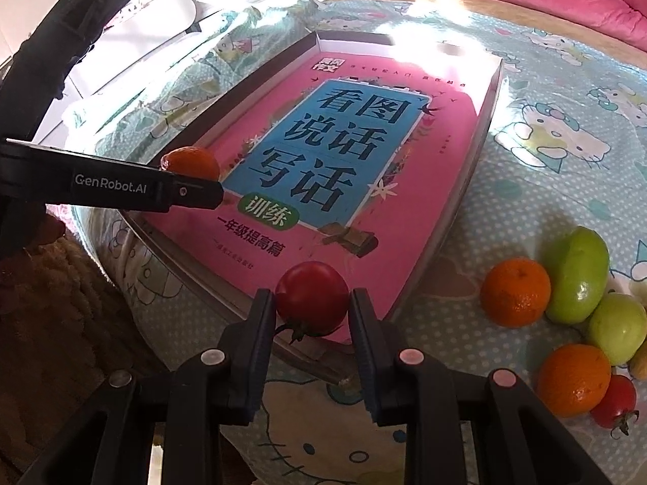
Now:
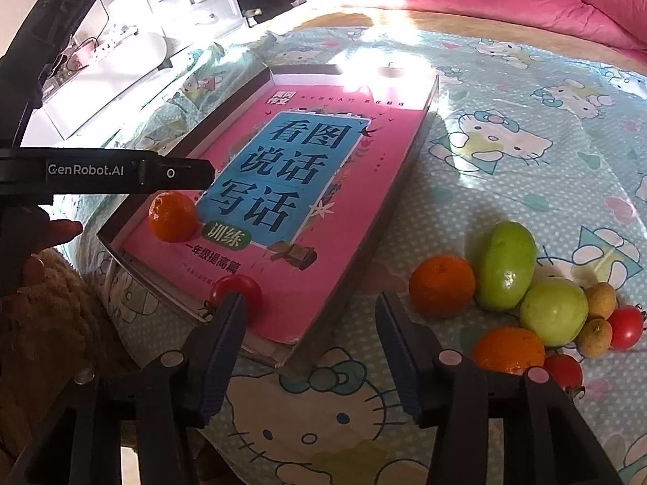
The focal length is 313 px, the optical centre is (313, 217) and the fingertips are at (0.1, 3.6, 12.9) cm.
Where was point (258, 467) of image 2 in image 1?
[292, 482]
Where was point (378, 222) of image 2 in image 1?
[451, 211]
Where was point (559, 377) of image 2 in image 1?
[618, 400]
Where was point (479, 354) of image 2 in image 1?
[550, 372]
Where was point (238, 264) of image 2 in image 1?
[283, 246]
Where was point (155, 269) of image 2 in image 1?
[180, 245]
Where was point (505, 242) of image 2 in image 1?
[584, 251]
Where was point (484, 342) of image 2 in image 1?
[556, 358]
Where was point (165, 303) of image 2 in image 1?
[191, 287]
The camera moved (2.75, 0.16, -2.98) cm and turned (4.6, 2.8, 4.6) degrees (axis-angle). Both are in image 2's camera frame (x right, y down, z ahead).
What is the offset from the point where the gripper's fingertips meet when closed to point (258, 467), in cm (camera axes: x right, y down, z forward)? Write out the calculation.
In image 1: (292, 482)
Lens distortion: too large to triangulate
Depth by eye: about 13.7 cm
Right of the camera: about -3.2 cm
Down from the camera: about 14.6 cm
From the fingertips = (right, down, depth) - fingertips = (-3.2, 14.6, 13.7) - (0.1, 3.6, 12.9) = (-3.3, 11.0, 0.8) cm
Between the fingers? no
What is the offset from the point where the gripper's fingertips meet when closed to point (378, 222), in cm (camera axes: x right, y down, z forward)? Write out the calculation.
In image 1: (451, 211)
Lens distortion: too large to triangulate
Depth by eye: about 18.1 cm
Right of the camera = (x - centre x) * depth / focal length = (378 - 313) * 18.1 / 313 = 3.8 cm
Down from the camera = (y - centre y) * depth / focal length = (222 - 217) * 18.1 / 313 = 0.3 cm
From the fingertips = (right, down, depth) - fingertips = (3.8, 0.3, 18.1) - (0.1, 3.6, 12.9) = (3.7, -3.3, 5.2) cm
Between the fingers? no
